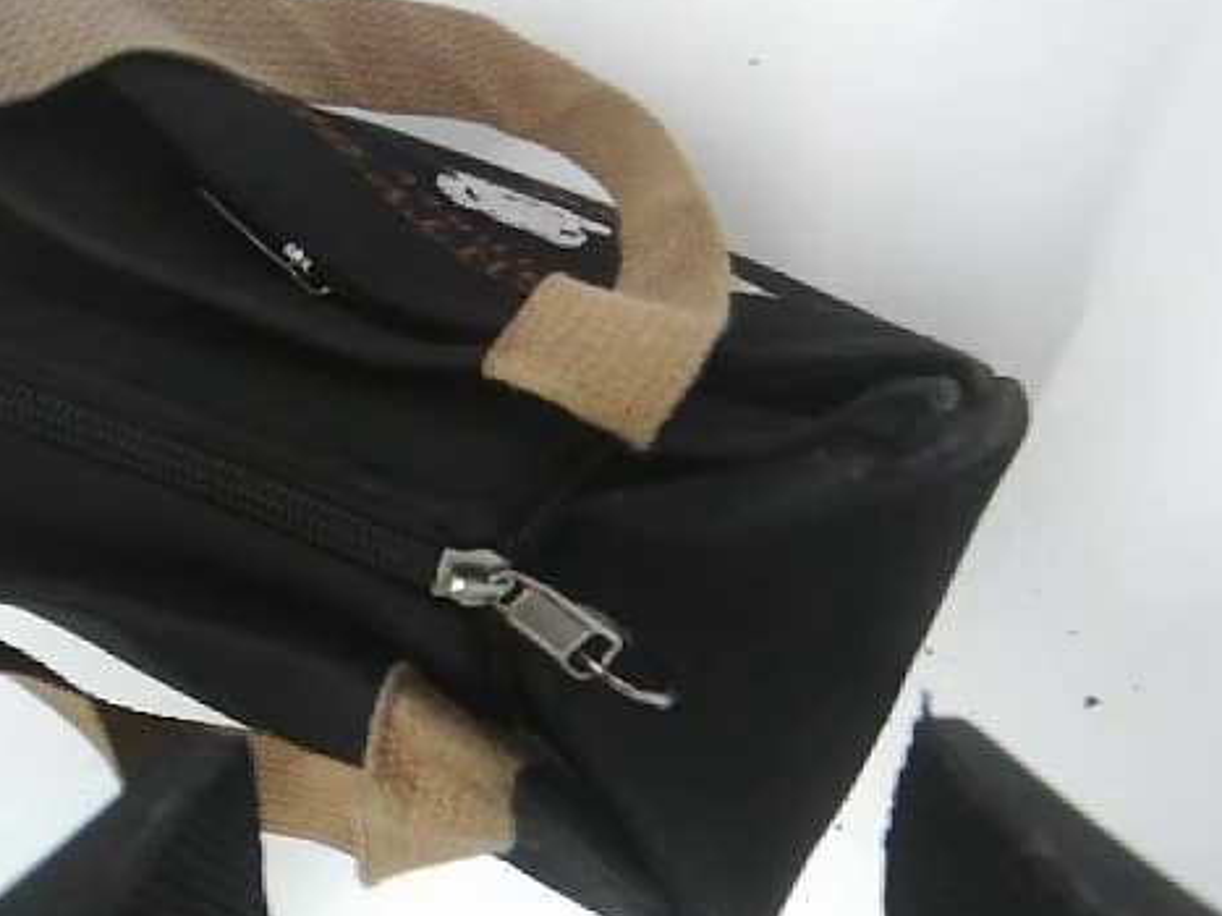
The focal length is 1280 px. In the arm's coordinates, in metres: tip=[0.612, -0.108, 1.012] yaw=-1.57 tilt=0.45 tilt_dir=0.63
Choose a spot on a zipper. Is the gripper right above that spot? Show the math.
Zipper: pixel (139, 451)
Going straight down, the gripper lands at: (794, 603)
Gap right in the image ≈ -0.076 m
Gap up in the image ≈ 0.038 m
Image right, in the arm's axes = (cos(yaw), sin(yaw)) = (cos(-1.57), sin(-1.57)) = (0.001, -1.000)
Image up, in the arm's axes = (-sin(yaw), cos(yaw)) = (1.000, 0.001)
Move = gap right * image right + gap up * image up = -0.076 * (0.001, -1.000) + 0.038 * (1.000, 0.001) = (0.038, 0.076) m
Goal = tip + move = (0.612, -0.108) + (0.038, 0.076) = (0.650, -0.032) m
Length of the move = sqrt(0.038^2 + 0.076^2) = 0.085 m
Lined up (within 0.02 m)? 0.085 >= 0.02, so no
